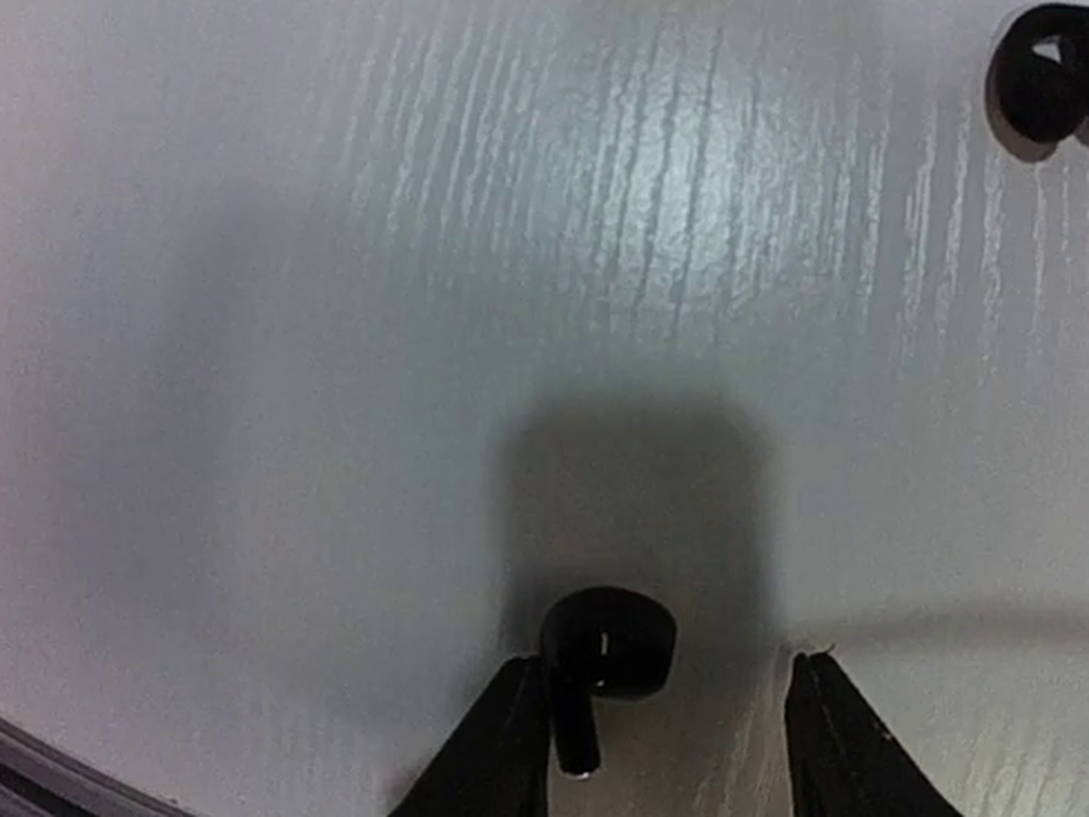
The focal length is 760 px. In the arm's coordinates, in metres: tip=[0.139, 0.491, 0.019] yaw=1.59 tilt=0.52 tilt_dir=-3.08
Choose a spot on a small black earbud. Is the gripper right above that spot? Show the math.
Small black earbud: at (606, 637)
Where the gripper would land: (667, 686)
Offset right in the picture ≈ -0.008 m
Offset up in the picture ≈ 0.008 m
Picture right, in the arm's axes = (cos(yaw), sin(yaw)) = (cos(1.59), sin(1.59)) = (-0.019, 1.000)
Picture up, in the arm's axes = (-sin(yaw), cos(yaw)) = (-1.000, -0.019)
Move = offset right × picture right + offset up × picture up = -0.008 × (-0.019, 1.000) + 0.008 × (-1.000, -0.019) = (-0.008, -0.008) m
Goal = tip + move = (0.139, 0.491) + (-0.008, -0.008) = (0.131, 0.483) m
Length of the move = √((-0.008)² + (-0.008)²) = 0.011 m
Lined up (within 0.02 m)? 0.011 < 0.02, so yes
